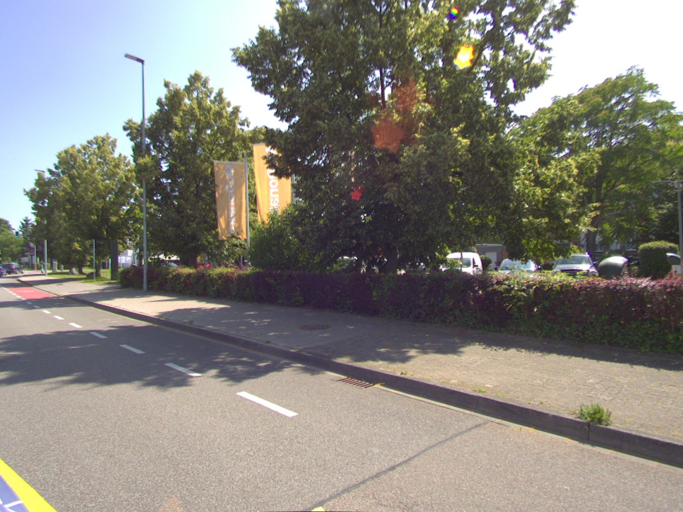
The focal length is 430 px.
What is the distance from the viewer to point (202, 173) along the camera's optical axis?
1820 cm

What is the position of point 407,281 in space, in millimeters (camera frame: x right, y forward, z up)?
(1319, 8720, -509)

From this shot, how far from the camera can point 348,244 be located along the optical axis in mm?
10828

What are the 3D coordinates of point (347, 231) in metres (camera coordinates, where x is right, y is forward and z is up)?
(0.13, 10.45, 0.59)

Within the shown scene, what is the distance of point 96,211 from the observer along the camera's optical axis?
32284mm

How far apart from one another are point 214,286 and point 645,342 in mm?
11976

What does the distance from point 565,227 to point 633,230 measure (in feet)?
92.6

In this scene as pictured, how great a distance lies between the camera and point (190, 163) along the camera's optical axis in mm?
19526

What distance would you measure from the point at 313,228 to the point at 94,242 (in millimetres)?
27591

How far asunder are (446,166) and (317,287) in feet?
14.0

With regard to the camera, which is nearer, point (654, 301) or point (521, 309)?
point (654, 301)

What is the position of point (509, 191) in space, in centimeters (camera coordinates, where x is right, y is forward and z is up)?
(345, 903, 129)

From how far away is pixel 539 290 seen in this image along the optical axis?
275 inches

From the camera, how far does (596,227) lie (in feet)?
34.8

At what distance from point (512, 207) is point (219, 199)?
13.8 metres

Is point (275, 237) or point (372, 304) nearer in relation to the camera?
point (372, 304)

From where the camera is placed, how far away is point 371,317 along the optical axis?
9244mm

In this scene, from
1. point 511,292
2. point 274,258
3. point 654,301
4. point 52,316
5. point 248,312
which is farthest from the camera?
point 274,258

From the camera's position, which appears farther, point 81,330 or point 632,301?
point 81,330

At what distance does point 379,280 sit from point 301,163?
13.8ft

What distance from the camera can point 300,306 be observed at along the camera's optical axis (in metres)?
11.1

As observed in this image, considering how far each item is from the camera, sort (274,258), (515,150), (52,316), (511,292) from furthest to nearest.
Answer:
(274,258) > (52,316) > (515,150) > (511,292)

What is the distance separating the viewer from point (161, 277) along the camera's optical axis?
17484 mm
